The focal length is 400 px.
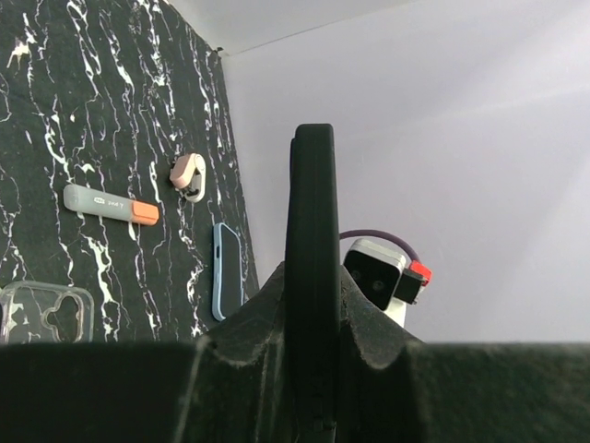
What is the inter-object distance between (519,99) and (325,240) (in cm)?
74.2

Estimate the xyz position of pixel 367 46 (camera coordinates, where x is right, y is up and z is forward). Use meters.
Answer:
(0.142, 0.340, 0.768)

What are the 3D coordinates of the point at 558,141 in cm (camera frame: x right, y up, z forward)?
(45.9, 13.9, 66.3)

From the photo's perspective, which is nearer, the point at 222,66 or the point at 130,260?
the point at 130,260

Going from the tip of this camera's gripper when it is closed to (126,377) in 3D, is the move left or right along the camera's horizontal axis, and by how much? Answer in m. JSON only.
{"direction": "left", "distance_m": 0.021}

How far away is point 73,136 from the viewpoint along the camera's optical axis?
383 millimetres

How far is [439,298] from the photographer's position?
0.707 meters

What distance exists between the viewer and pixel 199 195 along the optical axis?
555mm

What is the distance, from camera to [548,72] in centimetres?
67.2

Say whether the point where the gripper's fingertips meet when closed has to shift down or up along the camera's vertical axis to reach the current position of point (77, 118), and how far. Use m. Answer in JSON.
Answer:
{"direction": "up", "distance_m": 0.118}

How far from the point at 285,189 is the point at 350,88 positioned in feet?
0.772

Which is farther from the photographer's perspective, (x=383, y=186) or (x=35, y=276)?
(x=383, y=186)

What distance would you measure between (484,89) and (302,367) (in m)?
0.755

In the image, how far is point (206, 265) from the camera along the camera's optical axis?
1.906 ft

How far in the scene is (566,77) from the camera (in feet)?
2.177

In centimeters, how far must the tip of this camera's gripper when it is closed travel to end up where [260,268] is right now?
65.8

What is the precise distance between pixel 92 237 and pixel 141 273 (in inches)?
2.92

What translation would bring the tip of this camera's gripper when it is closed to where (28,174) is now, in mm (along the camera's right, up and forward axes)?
(-219, 56, 179)

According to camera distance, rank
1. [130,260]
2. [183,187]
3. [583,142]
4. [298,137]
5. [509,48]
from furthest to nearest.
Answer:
[509,48] > [583,142] > [183,187] > [130,260] > [298,137]

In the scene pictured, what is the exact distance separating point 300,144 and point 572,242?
2.347 ft

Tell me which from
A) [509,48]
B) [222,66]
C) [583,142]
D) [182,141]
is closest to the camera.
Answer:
[182,141]

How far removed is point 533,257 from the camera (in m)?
0.666

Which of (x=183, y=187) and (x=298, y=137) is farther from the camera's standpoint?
(x=183, y=187)

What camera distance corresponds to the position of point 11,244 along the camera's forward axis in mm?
302

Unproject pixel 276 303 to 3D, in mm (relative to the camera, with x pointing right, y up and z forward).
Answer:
(-5, -21, 104)

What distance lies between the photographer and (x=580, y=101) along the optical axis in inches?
25.81

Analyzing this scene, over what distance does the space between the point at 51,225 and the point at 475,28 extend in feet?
2.440
